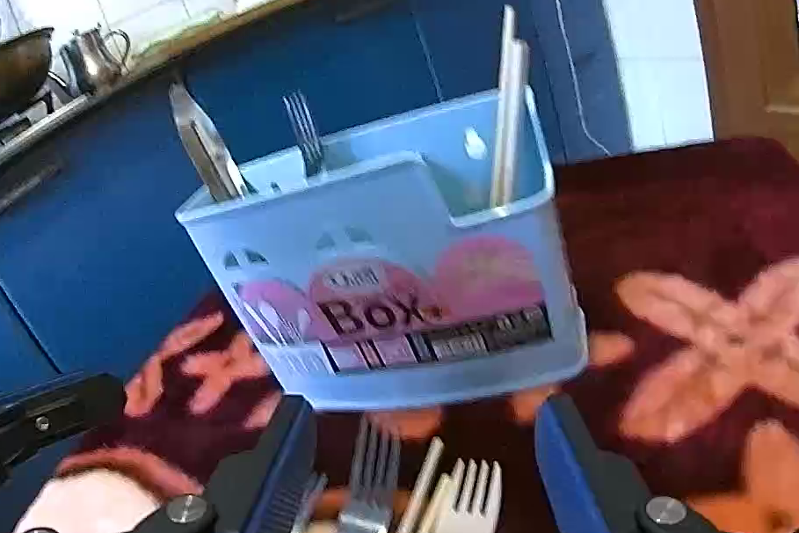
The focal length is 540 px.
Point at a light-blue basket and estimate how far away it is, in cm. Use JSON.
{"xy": [379, 284], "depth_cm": 25.6}
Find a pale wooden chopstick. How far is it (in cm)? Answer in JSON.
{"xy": [443, 495], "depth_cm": 22.6}
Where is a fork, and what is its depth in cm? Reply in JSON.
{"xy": [365, 519], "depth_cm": 22.8}
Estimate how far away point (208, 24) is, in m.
1.06
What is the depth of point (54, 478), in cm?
31.9
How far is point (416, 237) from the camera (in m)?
0.24
